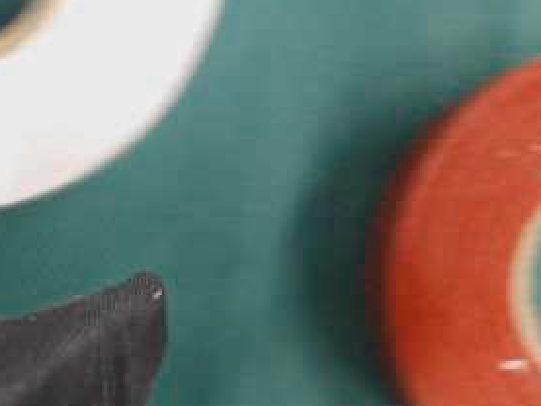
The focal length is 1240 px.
[request] Estimate how far from the lens the point at (84, 365) is. No need to be exact.
[reply] ~13 centimeters
[request] Not the pixel distance, the real one: how far is the point at (161, 202) from the point at (290, 168)? No need to be exact.
[reply] ~2 centimeters
[request] Which sits closer to the camera, the point at (149, 285) or the point at (131, 196), in this frame?
[reply] the point at (149, 285)
[request] From the camera's point of view, is the point at (290, 168) more than 50 centimeters away? (Y/N)
[reply] N
[request] Tell me the distance from the viewpoint to the point at (221, 67). No need to be exact.
[reply] ~20 centimeters
[request] Depth to the point at (161, 202), please. No need to be exact.
[reply] ~20 centimeters
[request] The point at (221, 67) and the point at (149, 285): distance? No need to be exact.
[reply] ~5 centimeters
